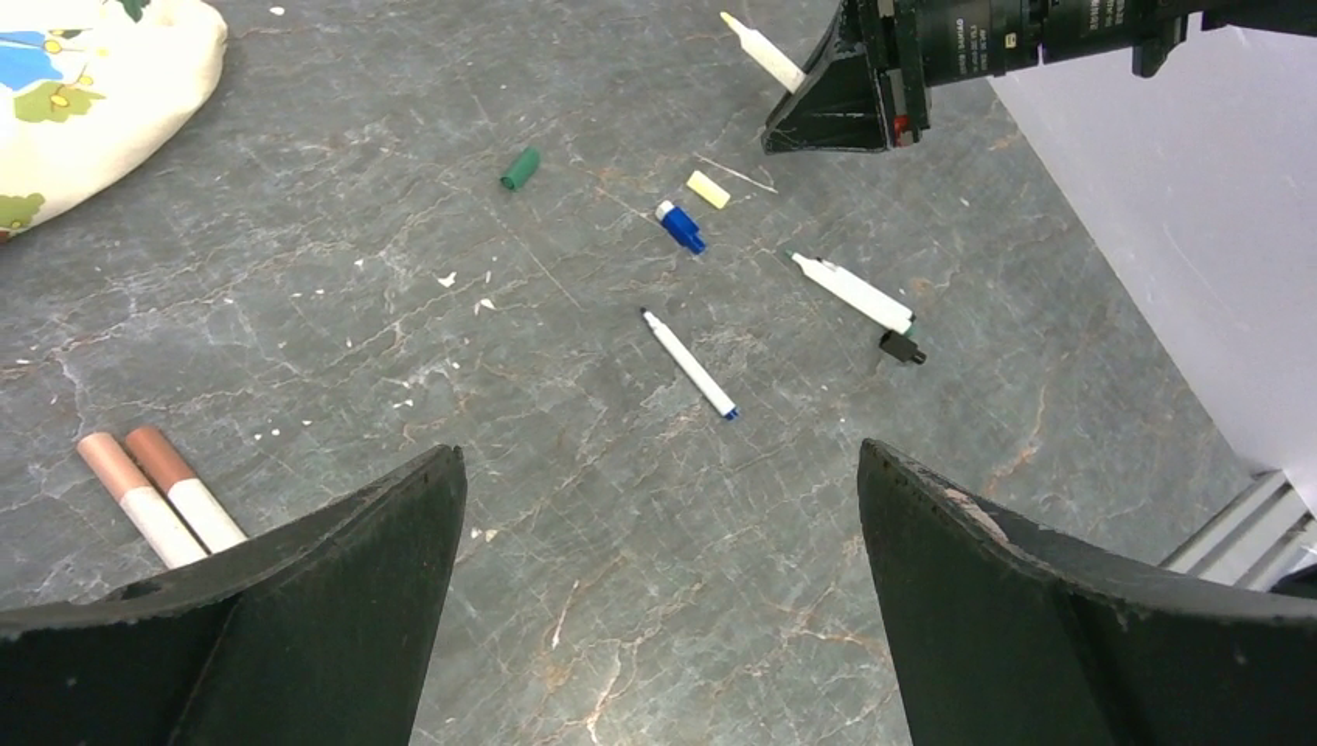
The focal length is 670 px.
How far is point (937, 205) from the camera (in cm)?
57.1
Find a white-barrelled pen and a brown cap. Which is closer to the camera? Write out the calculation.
White-barrelled pen: at (701, 379), depth ≈ 40.5 cm
Brown cap: at (152, 451), depth ≈ 28.4 cm
Depths: 28.4 < 40.5
Closer: brown cap
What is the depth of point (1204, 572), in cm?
51.8
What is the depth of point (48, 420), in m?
0.281
